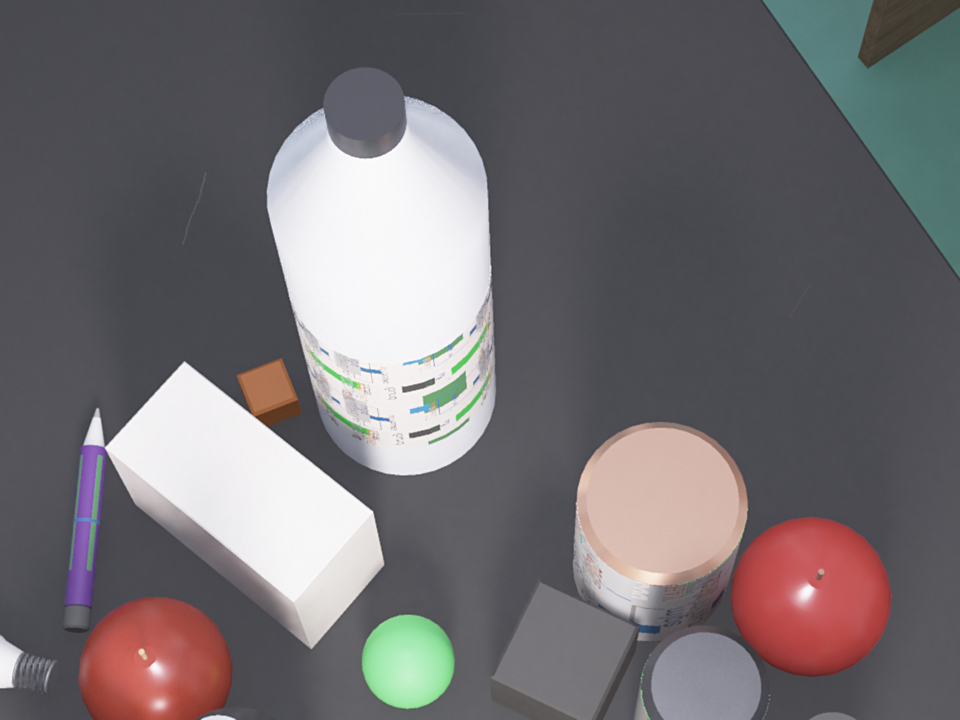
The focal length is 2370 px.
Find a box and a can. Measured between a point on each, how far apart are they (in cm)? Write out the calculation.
Box: pixel (248, 504), depth ~ 104.9 cm
Can: pixel (658, 527), depth ~ 101.9 cm
Offset across the image ~ 18.0 cm
Depth offset = 104.9 - 101.9 = 3.0 cm
Straight-line distance = sqrt(offset across the image**2 + depth offset**2) = sqrt(18.0**2 + 3.0**2) = 18.2 cm
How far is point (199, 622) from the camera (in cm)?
106.9
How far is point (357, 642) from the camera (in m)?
1.12
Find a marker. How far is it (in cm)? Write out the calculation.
Location: (85, 530)
Edges: (75, 632), (97, 409)
Size in the image = sqrt((97 - 75)**2 + (632 - 409)**2) = 224 px
Actual size ~ 11.2 cm
Distance from the camera = focal length * actual size / size in the image = 2370 * 11.2 / 224 = 118.5 cm
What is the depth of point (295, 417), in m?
1.16
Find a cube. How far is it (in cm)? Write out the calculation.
Location: (563, 658)
Edges: (510, 637), (617, 688)
Size in the image = sqrt((617 - 510)**2 + (688 - 637)**2) = 119 px
Actual size ~ 5.3 cm
Distance from the camera = focal length * actual size / size in the image = 2370 * 5.3 / 119 = 105.6 cm
